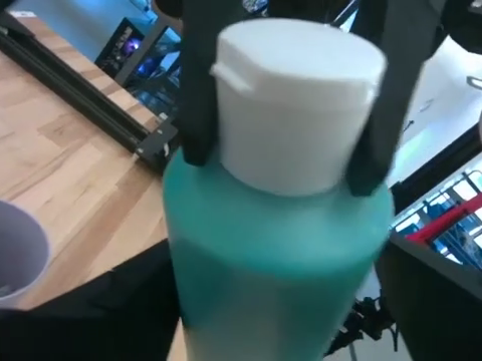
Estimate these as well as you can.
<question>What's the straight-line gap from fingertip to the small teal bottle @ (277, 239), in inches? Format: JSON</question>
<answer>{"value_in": 2}</answer>
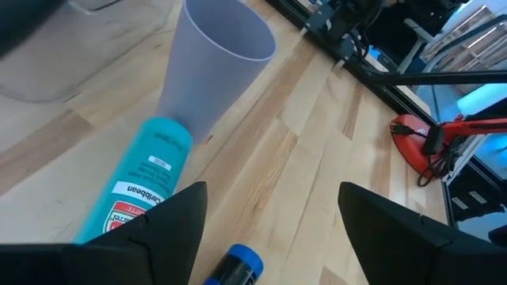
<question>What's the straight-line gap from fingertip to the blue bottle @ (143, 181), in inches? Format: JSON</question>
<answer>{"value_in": 4}</answer>
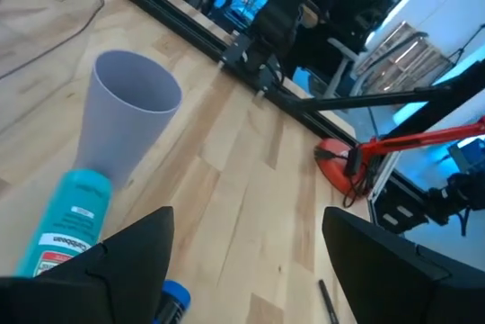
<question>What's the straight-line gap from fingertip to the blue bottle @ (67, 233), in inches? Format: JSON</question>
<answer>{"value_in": 7}</answer>
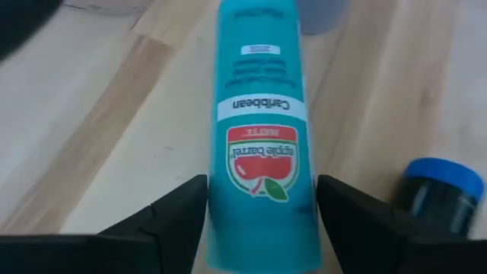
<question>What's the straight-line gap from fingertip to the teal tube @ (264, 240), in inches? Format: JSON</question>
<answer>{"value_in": 1}</answer>
